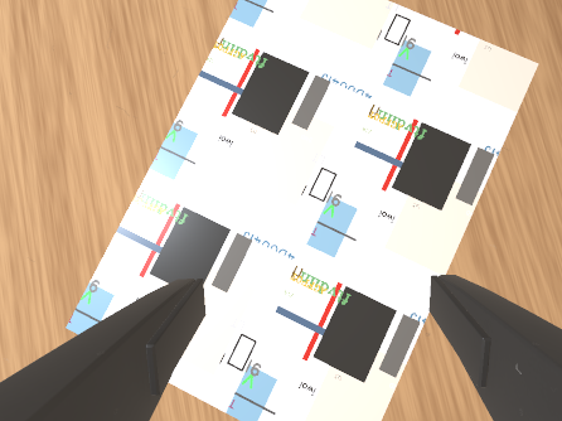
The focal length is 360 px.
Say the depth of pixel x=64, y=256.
26.6 cm
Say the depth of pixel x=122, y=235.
26.1 cm
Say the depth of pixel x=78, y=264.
26.4 cm
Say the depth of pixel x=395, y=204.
23.4 cm
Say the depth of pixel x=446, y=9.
23.9 cm
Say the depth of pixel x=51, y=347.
26.2 cm
